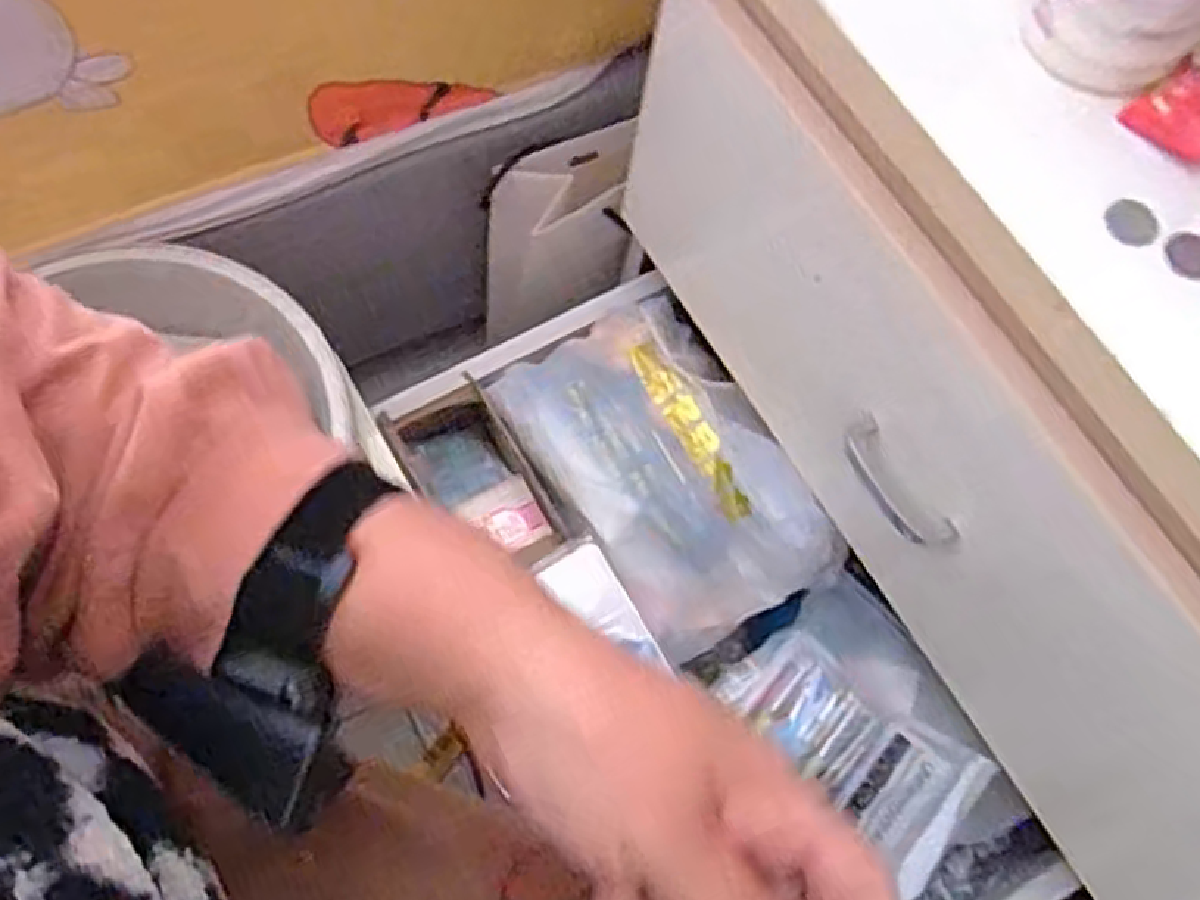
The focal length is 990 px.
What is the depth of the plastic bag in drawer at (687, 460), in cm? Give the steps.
Opposite edges: (567, 340), (770, 612)
Actual span ~ 20.5 cm
Apparent span = sqrt((770 - 567)**2 + (612 - 340)**2) = 339 px
Distance = focal length * actual span / apparent span = 990 * 20.5 / 339 = 59.9 cm
